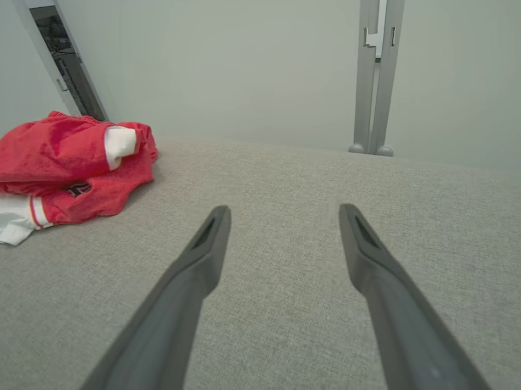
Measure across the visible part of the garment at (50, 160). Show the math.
Physical size ≈ 13.3 cm
Edge pixels: (38, 120), (69, 223)
Apparent size = √((69 - 38)² + (223 - 120)²) = 108 px
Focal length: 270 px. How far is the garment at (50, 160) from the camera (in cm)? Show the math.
Distance from the camera = focal length × physical size / apparent size = 270 × 13.3 / 108 = 33.2 cm
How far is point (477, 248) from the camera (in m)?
0.229
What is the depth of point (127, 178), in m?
0.348
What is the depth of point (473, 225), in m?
0.252
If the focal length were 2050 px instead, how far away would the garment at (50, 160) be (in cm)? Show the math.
Distance from the camera = focal length × physical size / apparent size = 2050 × 13.3 / 108 = 252.5 cm
